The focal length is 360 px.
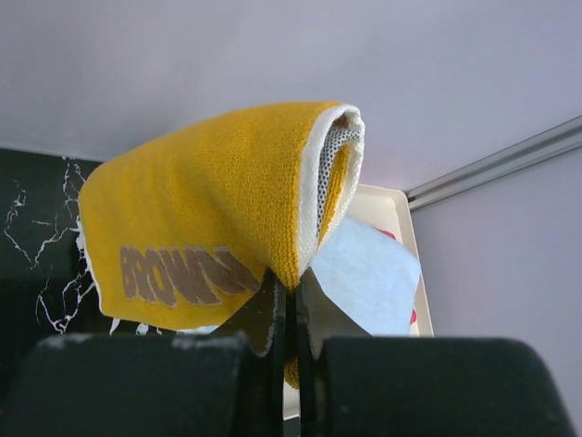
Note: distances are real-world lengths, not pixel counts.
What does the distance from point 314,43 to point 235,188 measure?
18.7 cm

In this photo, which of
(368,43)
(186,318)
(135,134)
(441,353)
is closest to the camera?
(441,353)

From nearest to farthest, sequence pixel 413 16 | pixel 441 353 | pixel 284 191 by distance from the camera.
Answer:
pixel 441 353 → pixel 284 191 → pixel 413 16

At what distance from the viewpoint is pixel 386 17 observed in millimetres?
245

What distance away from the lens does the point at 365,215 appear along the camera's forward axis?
1.825 feet

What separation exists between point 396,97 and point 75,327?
0.373m

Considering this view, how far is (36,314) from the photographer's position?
32.8 centimetres

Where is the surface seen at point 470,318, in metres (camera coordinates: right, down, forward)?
(0.260, 0.144, 0.517)

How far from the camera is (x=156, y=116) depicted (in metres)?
0.334

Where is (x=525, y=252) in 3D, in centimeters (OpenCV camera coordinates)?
(30.6, 4.4, 46.6)

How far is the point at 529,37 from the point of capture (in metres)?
0.276

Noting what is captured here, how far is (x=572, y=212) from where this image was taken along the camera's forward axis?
0.425 meters

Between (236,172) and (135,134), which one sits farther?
(135,134)

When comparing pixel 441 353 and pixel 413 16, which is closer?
pixel 441 353

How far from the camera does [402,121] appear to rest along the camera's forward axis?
383mm

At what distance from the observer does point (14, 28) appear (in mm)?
229

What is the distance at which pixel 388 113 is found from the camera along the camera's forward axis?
366mm

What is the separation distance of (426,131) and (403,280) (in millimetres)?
195

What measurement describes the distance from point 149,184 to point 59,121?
0.234 metres

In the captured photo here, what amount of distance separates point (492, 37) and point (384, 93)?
92mm

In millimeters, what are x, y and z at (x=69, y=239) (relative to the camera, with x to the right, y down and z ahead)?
(-220, 21, 359)

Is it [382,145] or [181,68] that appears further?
[382,145]

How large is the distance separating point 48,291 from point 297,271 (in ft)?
1.064
